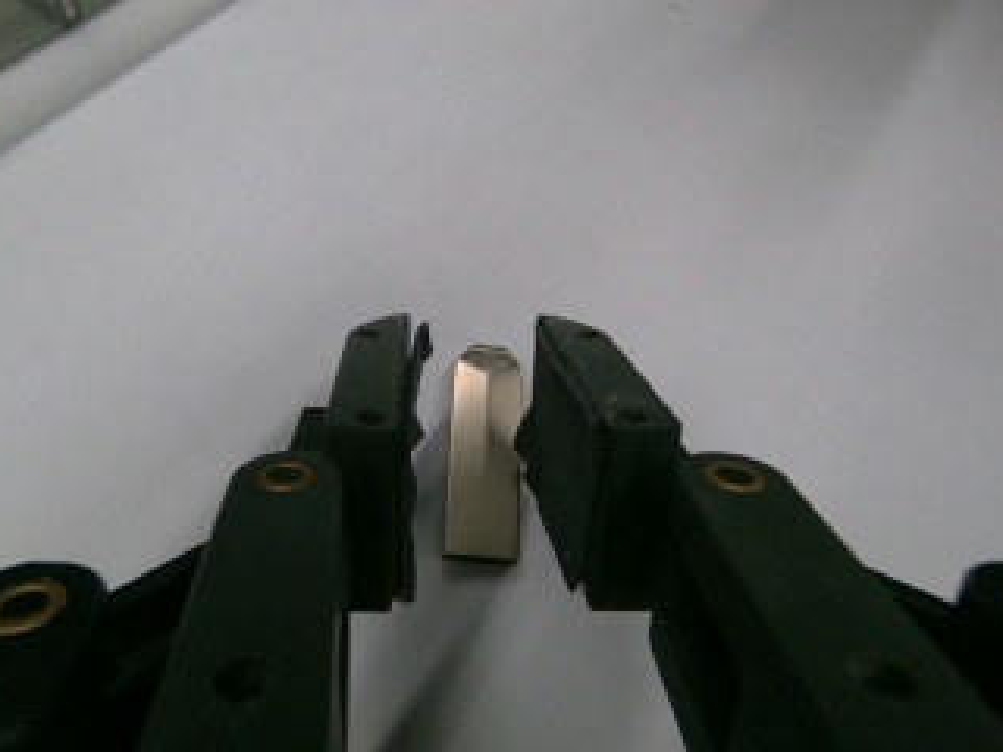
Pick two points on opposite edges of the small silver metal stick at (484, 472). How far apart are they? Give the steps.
True span ≈ 3.5 cm
Endpoints: (481, 558), (489, 345)
Apparent span = √((489 − 481)² + (558 − 345)²) = 213 px
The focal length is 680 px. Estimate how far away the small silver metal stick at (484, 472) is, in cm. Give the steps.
Distance = focal length × true span ÷ apparent span = 680 × 3.5 ÷ 213 = 11.2 cm
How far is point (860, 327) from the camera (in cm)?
13.9
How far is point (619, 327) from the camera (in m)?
0.134
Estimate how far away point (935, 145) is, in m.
0.167
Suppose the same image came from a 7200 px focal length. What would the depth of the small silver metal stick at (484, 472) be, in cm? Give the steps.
Distance = focal length × true span ÷ apparent span = 7200 × 3.5 ÷ 213 = 118.3 cm
